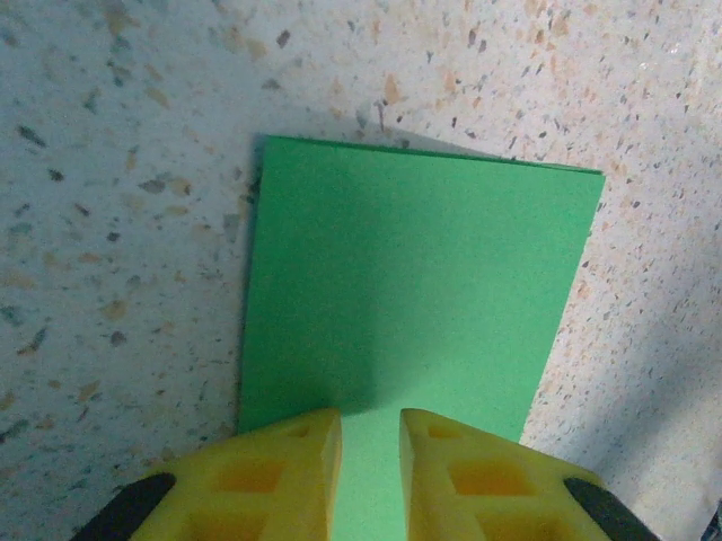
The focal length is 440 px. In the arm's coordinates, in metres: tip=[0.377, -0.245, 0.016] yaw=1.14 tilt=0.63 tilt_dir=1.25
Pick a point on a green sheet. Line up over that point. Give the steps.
Green sheet: at (412, 273)
Going straight down, the gripper lands at: (359, 423)
Error right in the image ≈ 0.012 m
Error up in the image ≈ 0.033 m
Image right, in the arm's axes = (cos(yaw), sin(yaw)) = (cos(1.14), sin(1.14)) = (0.418, 0.909)
Image up, in the arm's axes = (-sin(yaw), cos(yaw)) = (-0.909, 0.418)
Move = error right * image right + error up * image up = 0.012 * (0.418, 0.909) + 0.033 * (-0.909, 0.418) = (-0.025, 0.025) m
New position = tip + move = (0.377, -0.245) + (-0.025, 0.025) = (0.352, -0.220) m
Length of the move = sqrt((-0.025)^2 + 0.025^2) = 0.035 m
Lined up before the move (within 0.02 m)? 0.035 >= 0.02, so no
